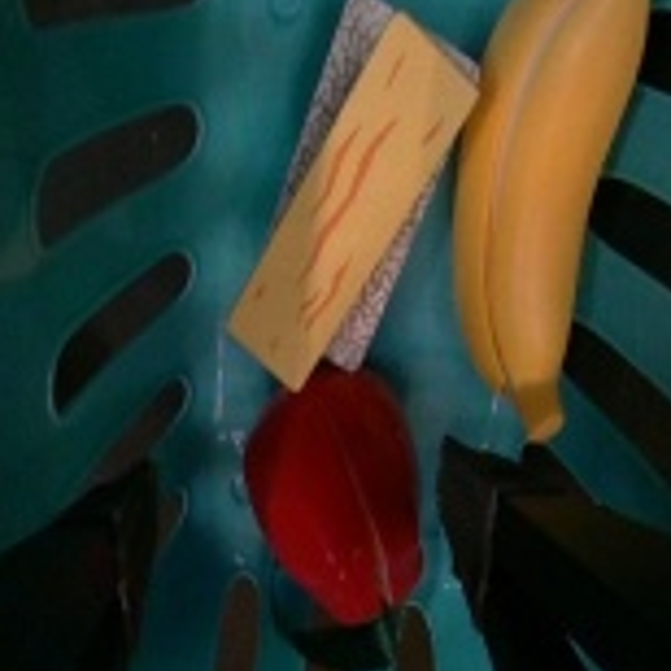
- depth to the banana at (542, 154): 172 mm
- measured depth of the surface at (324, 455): 188 mm
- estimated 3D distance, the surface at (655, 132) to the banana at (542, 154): 29 mm
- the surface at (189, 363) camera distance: 214 mm
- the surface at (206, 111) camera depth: 191 mm
